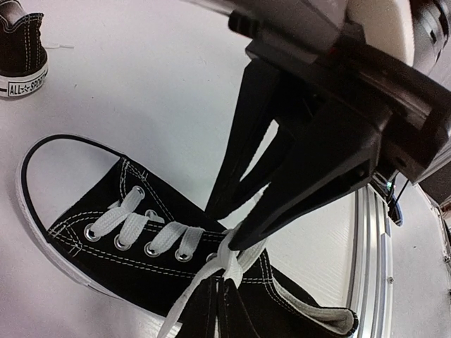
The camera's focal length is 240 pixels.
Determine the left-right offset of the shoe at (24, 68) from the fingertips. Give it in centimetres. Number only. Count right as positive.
-15.6

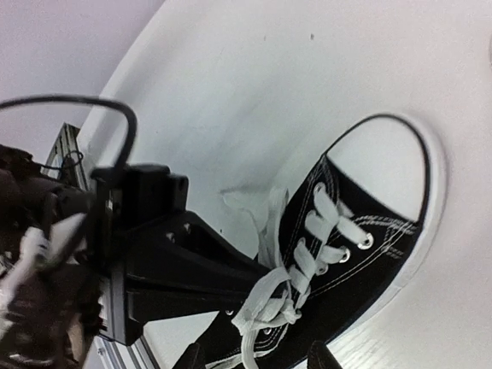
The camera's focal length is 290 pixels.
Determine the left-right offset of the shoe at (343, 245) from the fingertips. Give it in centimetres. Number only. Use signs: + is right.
4.7

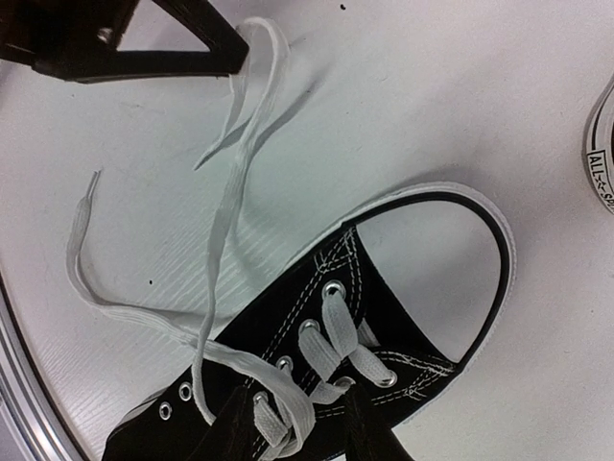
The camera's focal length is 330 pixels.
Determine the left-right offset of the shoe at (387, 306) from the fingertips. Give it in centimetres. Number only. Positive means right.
2.9

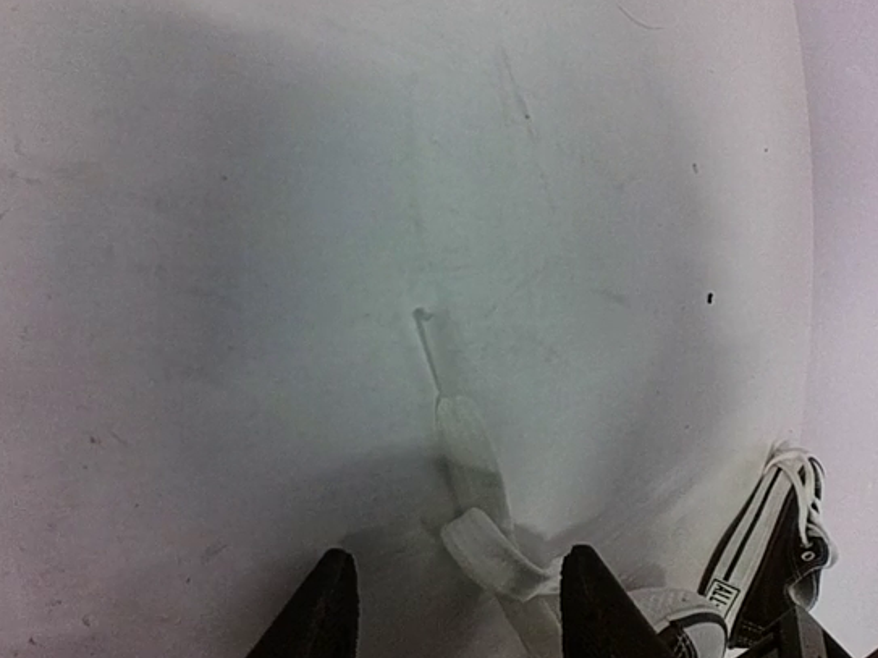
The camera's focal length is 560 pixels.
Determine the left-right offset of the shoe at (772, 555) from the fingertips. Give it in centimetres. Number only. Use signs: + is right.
18.0

